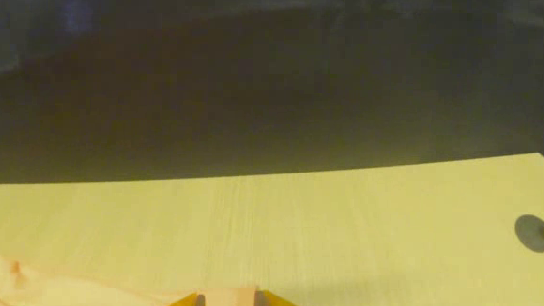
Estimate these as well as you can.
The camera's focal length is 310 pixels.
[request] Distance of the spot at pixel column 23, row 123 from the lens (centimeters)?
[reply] 27.2 centimeters from the camera.
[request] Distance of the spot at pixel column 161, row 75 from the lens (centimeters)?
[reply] 26.0 centimeters from the camera.
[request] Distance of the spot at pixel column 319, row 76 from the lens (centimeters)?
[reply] 26.9 centimeters from the camera.
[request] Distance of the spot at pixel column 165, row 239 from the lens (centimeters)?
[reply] 24.0 centimeters from the camera.
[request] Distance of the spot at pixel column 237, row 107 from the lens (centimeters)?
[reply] 28.2 centimeters from the camera.
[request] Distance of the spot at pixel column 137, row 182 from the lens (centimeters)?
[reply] 31.3 centimeters from the camera.
